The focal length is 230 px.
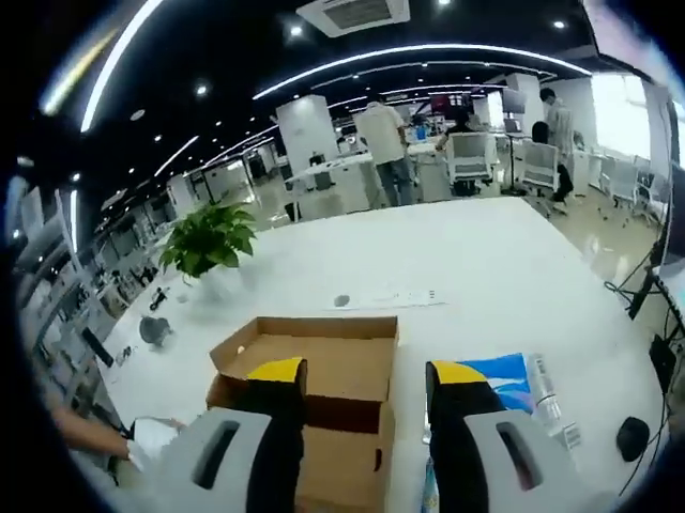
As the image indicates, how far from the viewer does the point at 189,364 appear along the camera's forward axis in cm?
43.4

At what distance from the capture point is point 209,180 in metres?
5.39

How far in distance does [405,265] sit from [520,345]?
0.36 m

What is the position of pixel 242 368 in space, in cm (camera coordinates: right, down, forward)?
(-20.2, 18.3, 31.5)

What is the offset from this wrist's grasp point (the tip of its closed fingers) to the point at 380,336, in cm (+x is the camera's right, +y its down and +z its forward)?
(2.4, 7.8, 25.6)

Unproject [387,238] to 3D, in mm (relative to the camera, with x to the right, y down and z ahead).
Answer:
(92, -76, 753)

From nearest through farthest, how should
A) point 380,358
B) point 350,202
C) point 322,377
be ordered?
point 322,377 < point 380,358 < point 350,202

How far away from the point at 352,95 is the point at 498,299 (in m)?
6.61

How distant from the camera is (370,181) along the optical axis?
3207 mm

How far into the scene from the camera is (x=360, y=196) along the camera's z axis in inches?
124.37

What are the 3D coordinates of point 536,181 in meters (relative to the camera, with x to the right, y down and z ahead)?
(2.073, -0.945, 1.925)

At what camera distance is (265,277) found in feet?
2.42

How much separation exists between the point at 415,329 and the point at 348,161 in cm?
315.8

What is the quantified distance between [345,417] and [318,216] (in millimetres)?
3559

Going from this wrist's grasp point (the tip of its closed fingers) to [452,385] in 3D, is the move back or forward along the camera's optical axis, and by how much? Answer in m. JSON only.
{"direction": "back", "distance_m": 0.049}

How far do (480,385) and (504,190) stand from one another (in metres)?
3.65

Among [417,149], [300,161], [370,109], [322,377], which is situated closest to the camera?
[322,377]

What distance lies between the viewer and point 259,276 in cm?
75.6

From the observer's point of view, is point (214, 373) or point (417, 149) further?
point (417, 149)

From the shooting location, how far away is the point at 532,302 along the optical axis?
1.205 ft

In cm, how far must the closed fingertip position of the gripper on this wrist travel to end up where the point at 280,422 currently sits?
8.0

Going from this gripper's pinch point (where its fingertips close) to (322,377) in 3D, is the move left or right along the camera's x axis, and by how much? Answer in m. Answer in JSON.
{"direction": "left", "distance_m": 0.066}

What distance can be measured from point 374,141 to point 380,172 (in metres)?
0.41

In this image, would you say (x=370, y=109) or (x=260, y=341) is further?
(x=370, y=109)

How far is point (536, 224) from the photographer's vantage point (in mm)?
601

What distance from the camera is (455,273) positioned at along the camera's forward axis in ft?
1.70
